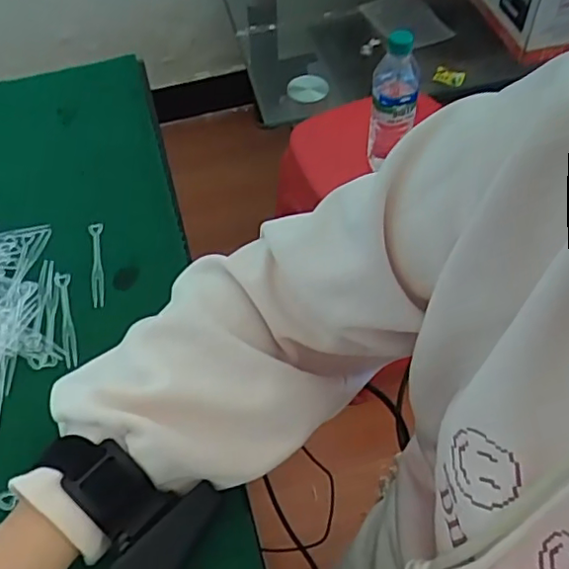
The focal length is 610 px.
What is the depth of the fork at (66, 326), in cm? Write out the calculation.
Edges: (61, 274), (71, 368)
Actual span: about 7.3 cm
Apparent span = sqrt((71 - 61)^2 + (368 - 274)^2) = 95 px
Depth = focal length * actual span / apparent span = 610 * 7.3 / 95 = 46.9 cm
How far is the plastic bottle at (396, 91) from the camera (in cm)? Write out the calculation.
Edges: (390, 33), (379, 167)
Actual span: about 19.7 cm
Apparent span = sqrt((390 - 379)^2 + (167 - 33)^2) = 134 px
Depth = focal length * actual span / apparent span = 610 * 19.7 / 134 = 89.7 cm
